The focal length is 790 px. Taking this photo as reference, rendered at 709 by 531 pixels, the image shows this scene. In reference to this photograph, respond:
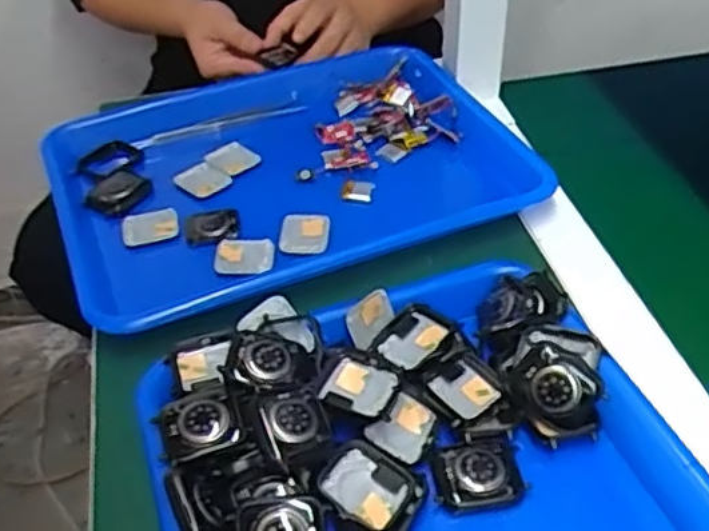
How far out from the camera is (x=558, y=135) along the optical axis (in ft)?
2.532

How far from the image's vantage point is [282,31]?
81.8 cm

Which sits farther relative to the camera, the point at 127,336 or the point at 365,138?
the point at 365,138

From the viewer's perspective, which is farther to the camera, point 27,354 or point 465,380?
point 27,354

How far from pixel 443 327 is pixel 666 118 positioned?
0.457 meters

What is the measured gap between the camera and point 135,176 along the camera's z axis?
1.974 ft

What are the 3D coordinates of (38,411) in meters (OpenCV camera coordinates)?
(-0.538, 0.249, 1.326)

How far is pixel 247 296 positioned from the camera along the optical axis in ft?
1.618

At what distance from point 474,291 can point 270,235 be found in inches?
5.85

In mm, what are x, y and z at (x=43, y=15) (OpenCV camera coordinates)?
(-448, -361, 1123)

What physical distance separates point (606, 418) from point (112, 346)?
29.5cm

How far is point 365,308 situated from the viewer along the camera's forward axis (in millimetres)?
456

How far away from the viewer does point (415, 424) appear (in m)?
0.427

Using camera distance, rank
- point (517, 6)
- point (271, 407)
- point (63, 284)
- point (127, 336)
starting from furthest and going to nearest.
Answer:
point (517, 6) → point (63, 284) → point (127, 336) → point (271, 407)

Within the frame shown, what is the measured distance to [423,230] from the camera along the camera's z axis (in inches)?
20.21

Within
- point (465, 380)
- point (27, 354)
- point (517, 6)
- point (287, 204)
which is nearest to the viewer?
point (465, 380)

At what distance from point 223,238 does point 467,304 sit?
174 millimetres

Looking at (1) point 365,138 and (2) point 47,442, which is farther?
(2) point 47,442

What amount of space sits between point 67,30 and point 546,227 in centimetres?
85.8

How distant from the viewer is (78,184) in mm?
610

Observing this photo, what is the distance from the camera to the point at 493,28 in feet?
2.050

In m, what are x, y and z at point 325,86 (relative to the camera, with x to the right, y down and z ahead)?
(-0.025, -0.152, 0.665)

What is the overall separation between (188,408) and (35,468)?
38.99 inches
